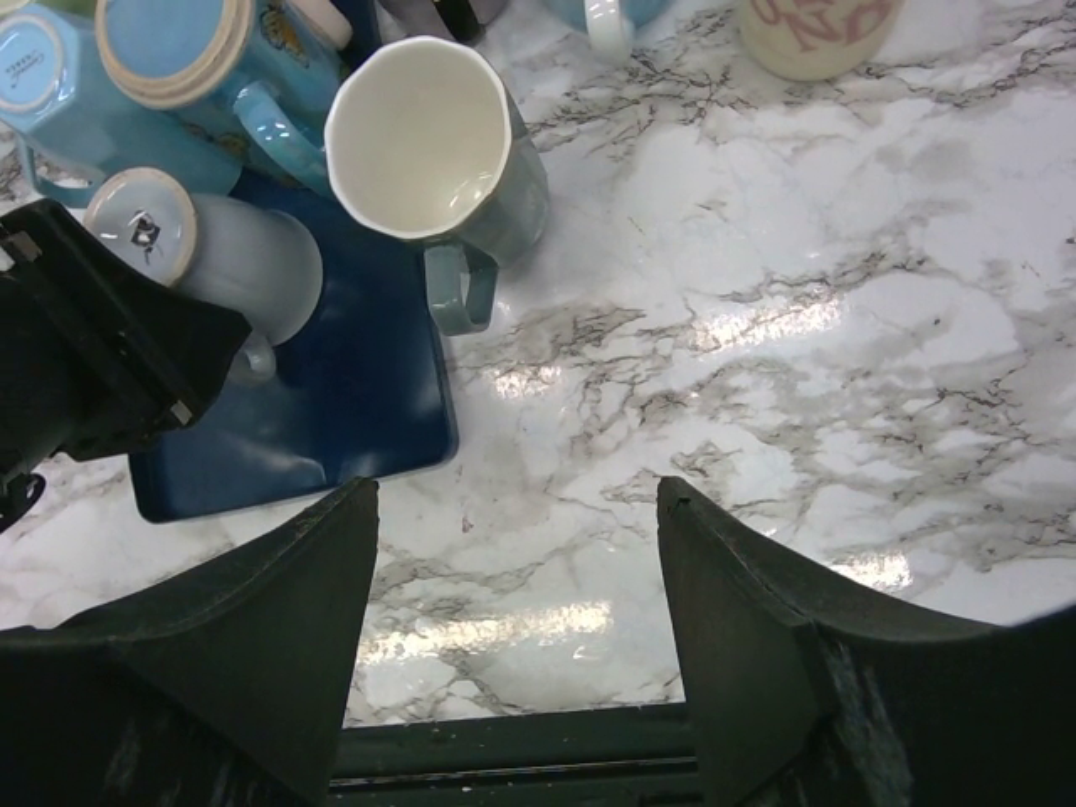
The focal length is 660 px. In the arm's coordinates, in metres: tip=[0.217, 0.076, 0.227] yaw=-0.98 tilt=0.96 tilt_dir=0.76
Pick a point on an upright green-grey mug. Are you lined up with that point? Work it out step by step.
Upright green-grey mug: at (441, 143)
Where the gripper would land if it went straight down: (627, 468)
Gap right in the picture ~ -0.069 m
Gap up in the picture ~ 0.148 m
Picture right, in the arm's axes = (cos(yaw), sin(yaw)) = (cos(-0.98), sin(-0.98)) = (0.557, -0.830)
Picture up, in the arm's axes = (-sin(yaw), cos(yaw)) = (0.830, 0.557)
Move = gap right * picture right + gap up * picture up = -0.069 * (0.557, -0.830) + 0.148 * (0.830, 0.557) = (0.084, 0.140) m
New position = tip + move = (0.217, 0.076) + (0.084, 0.140) = (0.301, 0.216) m
Length of the move = sqrt(0.084**2 + 0.140**2) = 0.163 m
Lined up (within 0.02 m)? 0.163 >= 0.02, so no
